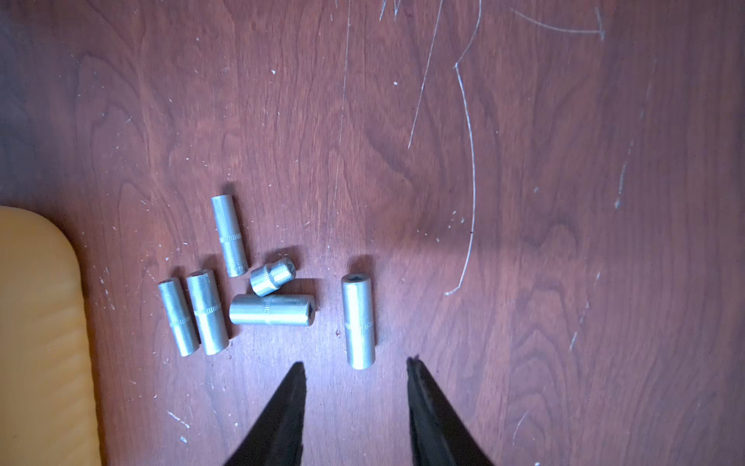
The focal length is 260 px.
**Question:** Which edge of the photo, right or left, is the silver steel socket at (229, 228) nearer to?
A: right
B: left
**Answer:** B

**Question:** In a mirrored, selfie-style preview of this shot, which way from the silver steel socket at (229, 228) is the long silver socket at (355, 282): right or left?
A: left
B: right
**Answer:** A

